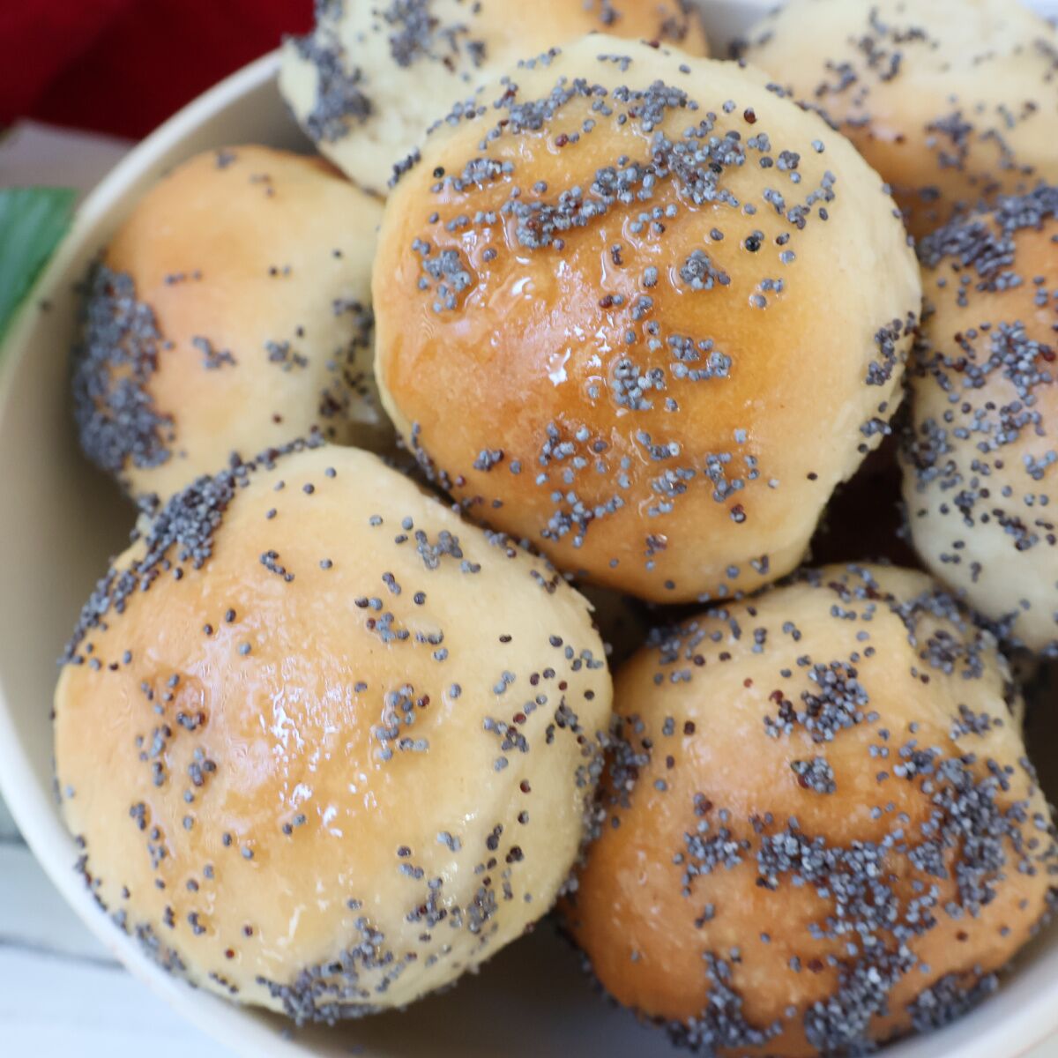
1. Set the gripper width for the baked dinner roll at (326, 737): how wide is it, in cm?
That'd be about 5.5 cm.
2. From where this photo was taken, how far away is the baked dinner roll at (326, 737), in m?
The baked dinner roll at (326, 737) sits about 0.154 m away.
